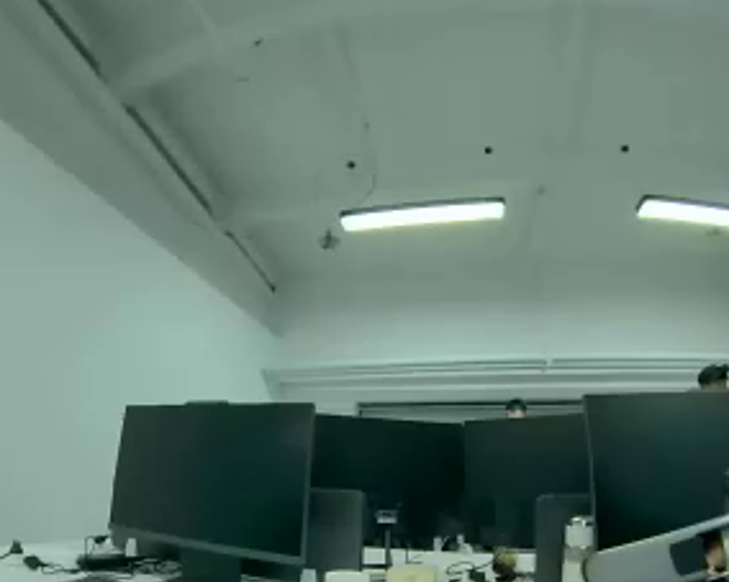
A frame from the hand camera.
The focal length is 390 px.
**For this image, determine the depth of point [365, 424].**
It's about 106.5 cm away.

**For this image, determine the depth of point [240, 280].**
It's about 394.1 cm away.

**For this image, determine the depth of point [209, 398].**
It's about 291.3 cm away.

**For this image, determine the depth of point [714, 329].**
It's about 300.6 cm away.

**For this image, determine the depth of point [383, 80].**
It's about 272.7 cm away.

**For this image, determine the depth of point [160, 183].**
It's about 295.4 cm away.

